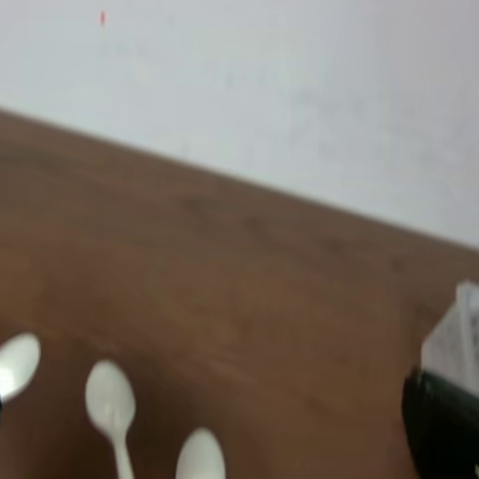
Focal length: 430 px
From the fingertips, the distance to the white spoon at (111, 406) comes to two hundred sixty-eight millimetres.
